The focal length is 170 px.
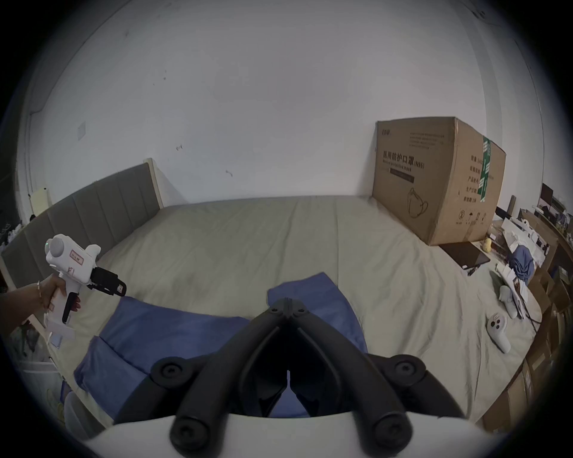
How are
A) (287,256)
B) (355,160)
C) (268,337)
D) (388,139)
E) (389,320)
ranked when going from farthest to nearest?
1. (355,160)
2. (388,139)
3. (287,256)
4. (389,320)
5. (268,337)

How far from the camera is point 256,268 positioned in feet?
1.514

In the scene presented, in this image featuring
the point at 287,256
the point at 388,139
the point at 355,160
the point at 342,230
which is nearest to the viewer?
the point at 287,256

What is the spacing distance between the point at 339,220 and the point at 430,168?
1.470ft

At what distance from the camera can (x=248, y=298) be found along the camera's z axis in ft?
1.207

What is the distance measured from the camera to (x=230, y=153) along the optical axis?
3.042 ft

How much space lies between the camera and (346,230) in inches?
24.87

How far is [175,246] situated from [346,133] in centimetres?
106.0

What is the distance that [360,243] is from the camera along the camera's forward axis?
0.550 meters

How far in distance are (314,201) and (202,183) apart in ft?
2.376

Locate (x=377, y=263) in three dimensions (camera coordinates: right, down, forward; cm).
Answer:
(27.2, 10.2, 45.2)

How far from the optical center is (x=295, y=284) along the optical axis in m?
0.398

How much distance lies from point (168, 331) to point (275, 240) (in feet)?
1.412

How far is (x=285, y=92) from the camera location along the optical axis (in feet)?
2.485

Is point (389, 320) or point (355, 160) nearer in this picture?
point (389, 320)

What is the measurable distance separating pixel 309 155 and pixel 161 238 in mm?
904

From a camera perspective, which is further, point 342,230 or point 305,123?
point 305,123

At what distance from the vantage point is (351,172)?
0.982 meters

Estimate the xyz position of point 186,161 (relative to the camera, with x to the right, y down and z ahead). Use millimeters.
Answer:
(-650, -445, 933)

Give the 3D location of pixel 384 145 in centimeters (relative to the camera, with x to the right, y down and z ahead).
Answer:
(56.7, -48.7, 80.0)

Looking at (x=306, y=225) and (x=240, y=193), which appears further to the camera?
(x=240, y=193)

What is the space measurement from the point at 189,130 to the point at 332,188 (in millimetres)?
990

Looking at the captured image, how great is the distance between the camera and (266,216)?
2.547 ft
